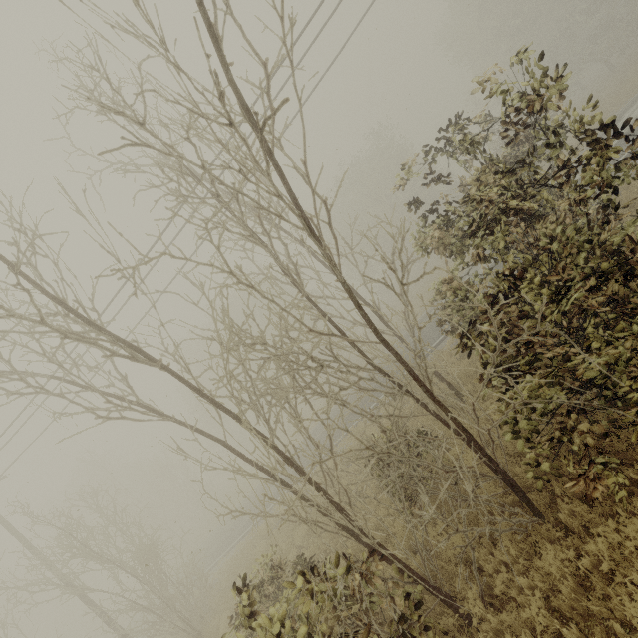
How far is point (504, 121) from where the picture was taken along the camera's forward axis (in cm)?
429

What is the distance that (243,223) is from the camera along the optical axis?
4.94m

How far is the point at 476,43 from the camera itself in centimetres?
3494

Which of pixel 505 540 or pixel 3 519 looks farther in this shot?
pixel 3 519

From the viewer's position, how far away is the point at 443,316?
10.9 ft

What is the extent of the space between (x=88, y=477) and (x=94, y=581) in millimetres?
12907

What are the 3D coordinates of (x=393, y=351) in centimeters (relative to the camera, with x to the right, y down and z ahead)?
(104, 45, 445)

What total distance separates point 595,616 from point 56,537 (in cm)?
1882

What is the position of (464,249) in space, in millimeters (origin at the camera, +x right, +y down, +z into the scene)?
(3204, -1530, 7047)

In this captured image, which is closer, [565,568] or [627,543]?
[627,543]

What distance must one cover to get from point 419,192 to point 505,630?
33.7 m

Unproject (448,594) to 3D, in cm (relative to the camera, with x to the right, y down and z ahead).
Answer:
(229, 489, 566)

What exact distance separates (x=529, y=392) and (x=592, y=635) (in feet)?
10.2

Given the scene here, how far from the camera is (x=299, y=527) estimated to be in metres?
13.2

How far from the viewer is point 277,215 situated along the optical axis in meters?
3.76

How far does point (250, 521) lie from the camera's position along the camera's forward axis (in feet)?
66.4

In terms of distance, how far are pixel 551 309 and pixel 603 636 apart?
4.07 meters

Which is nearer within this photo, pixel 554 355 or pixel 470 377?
pixel 554 355

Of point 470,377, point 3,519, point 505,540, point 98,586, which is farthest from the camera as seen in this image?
point 98,586

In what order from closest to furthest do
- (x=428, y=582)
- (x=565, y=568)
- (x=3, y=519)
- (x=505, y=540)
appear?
(x=565, y=568)
(x=428, y=582)
(x=505, y=540)
(x=3, y=519)

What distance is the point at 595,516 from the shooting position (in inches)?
180

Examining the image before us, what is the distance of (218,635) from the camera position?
1162cm
